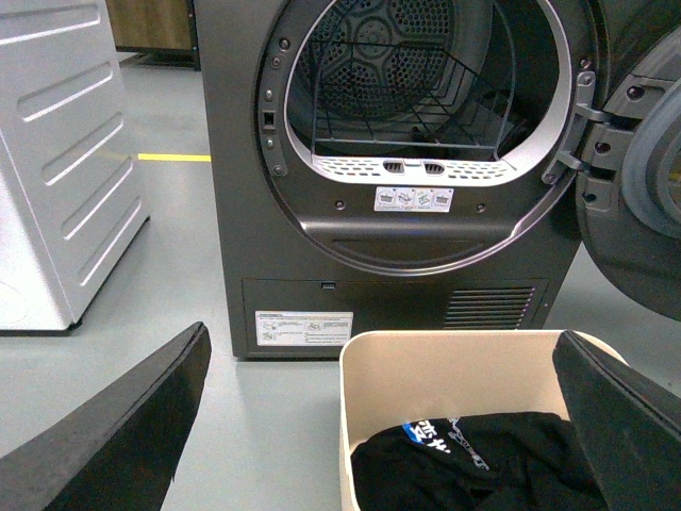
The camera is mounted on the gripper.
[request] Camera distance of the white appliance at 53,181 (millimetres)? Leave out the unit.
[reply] 741
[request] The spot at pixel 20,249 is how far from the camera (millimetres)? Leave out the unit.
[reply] 701
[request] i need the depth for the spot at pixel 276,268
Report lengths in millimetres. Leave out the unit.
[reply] 660
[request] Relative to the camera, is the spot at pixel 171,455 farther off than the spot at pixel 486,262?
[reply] no
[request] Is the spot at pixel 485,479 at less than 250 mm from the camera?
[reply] no
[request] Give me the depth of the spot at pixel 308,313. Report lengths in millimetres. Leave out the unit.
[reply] 714
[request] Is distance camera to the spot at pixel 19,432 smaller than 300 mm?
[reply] no
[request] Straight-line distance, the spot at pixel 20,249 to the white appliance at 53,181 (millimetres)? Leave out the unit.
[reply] 131
